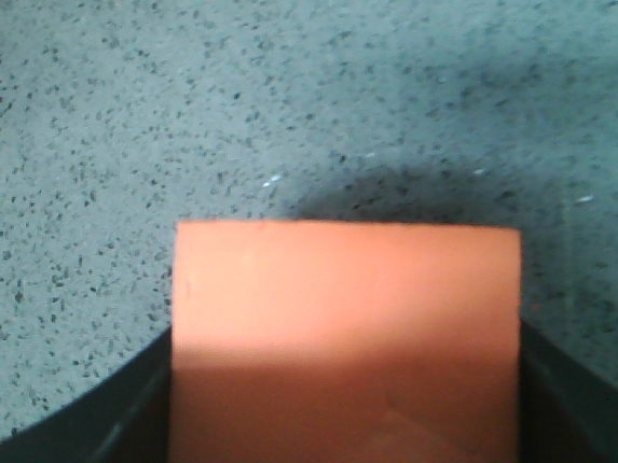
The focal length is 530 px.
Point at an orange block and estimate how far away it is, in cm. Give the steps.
Location: (334, 341)
Endpoints: (173, 341), (518, 341)
Span in the image = 518 - 173 = 345 px
Actual span ≈ 5.8 cm
Depth = focal length * actual span / span in the image = 530 * 5.8 / 345 = 8.9 cm
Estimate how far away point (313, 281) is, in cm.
9.1
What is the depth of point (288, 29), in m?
0.186
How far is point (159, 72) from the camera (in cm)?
18.8
